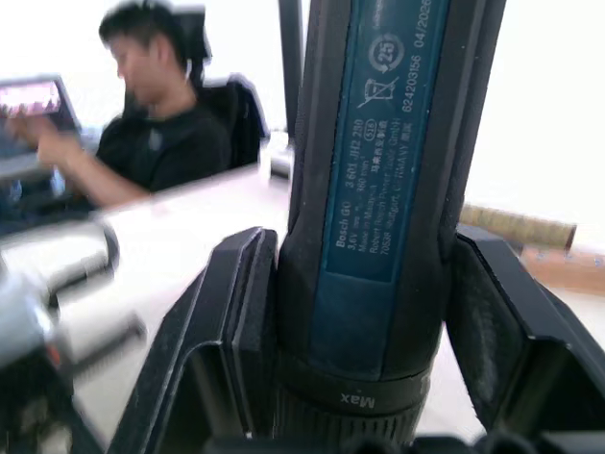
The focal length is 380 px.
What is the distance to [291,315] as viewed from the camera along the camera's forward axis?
0.259ft

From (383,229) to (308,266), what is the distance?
16 mm

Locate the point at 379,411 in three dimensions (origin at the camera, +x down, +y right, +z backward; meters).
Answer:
(0.039, 0.016, -0.080)

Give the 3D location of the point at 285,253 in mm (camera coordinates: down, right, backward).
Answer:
(5, -4, -78)

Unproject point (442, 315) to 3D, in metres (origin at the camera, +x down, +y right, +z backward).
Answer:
(0.019, 0.029, -0.079)

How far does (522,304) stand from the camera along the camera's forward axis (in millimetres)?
60

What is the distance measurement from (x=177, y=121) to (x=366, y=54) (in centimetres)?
94.8

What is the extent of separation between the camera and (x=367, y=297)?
7.2 centimetres

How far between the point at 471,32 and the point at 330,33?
0.93 inches

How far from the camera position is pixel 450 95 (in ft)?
0.207

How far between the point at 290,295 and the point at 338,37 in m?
0.050

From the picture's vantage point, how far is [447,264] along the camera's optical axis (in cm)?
7.5

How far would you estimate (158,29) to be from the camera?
0.877 metres

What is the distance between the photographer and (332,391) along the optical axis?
0.260ft

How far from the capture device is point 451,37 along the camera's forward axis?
6.1 cm

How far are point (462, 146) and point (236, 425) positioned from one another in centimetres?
6.2

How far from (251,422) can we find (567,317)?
55 mm

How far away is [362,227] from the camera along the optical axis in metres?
0.069
